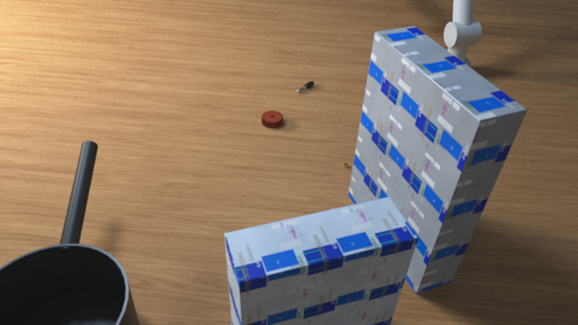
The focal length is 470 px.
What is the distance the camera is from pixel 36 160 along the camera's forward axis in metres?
0.819

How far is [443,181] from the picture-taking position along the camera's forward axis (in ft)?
1.724

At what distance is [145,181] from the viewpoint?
0.789m

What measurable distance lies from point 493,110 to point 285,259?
0.825 feet

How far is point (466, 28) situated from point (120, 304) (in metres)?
0.873

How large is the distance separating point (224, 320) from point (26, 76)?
0.765m

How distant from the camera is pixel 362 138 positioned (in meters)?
0.686

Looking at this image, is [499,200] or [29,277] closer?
[29,277]

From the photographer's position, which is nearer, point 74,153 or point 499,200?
point 499,200

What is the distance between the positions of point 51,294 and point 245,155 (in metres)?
0.382

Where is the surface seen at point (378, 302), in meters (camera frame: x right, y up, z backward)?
(0.097, -0.151, -0.506)

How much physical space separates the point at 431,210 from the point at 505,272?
8.11 inches

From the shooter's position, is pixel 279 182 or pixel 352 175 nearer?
pixel 352 175

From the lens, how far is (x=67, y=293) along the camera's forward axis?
2.018ft

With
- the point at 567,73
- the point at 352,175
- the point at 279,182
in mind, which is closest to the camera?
the point at 352,175

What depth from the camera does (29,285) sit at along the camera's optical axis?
57.4 centimetres

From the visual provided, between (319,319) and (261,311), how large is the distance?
7.7 centimetres

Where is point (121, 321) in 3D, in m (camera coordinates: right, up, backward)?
(-0.177, -0.168, -0.494)

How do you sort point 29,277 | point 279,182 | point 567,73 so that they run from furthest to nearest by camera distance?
point 567,73, point 279,182, point 29,277

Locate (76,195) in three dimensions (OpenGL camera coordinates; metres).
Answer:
(-0.277, -0.043, -0.609)

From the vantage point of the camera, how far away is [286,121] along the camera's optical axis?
93.5 cm

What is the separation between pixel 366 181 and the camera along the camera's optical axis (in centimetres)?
70.7

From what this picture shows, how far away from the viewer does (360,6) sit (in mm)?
1396
